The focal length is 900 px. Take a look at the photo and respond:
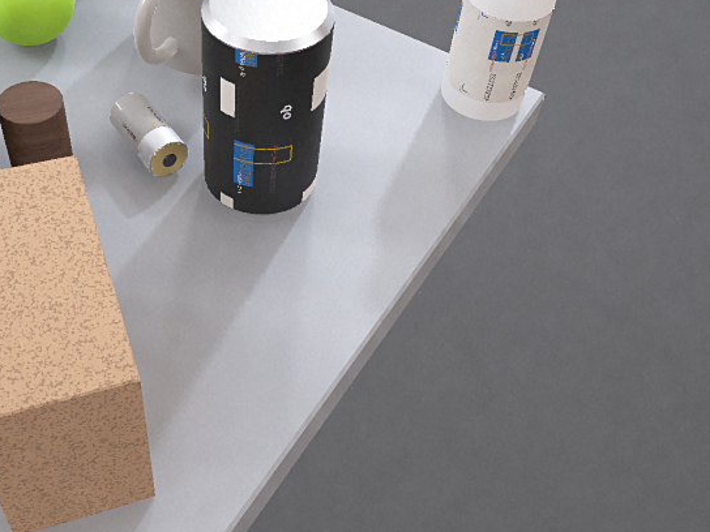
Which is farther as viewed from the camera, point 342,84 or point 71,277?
point 342,84

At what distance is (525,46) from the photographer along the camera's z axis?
1.782 ft

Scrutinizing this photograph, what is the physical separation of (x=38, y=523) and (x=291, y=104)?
0.23 meters

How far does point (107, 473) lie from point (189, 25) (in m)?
0.30

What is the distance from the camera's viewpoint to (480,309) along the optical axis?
1424mm

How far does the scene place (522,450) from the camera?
1.28 m

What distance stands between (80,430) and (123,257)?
164 millimetres

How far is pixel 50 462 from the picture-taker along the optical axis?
1.126 ft

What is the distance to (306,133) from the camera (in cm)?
47.2

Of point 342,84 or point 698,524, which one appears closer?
point 342,84

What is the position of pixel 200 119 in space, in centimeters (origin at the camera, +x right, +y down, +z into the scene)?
(-9.7, -9.2, 55.8)

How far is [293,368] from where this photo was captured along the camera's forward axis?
17.76 inches

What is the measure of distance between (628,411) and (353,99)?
906 millimetres

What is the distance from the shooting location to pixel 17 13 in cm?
54.6

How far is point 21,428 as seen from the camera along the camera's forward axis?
1.043 ft

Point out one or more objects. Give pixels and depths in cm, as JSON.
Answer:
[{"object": "box", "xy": [41, 346], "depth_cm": 32.7}, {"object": "battery", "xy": [149, 134], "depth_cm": 50.9}, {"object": "cylinder", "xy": [34, 123], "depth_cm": 45.9}]

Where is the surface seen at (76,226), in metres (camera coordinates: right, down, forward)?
(-0.115, -0.016, 0.365)
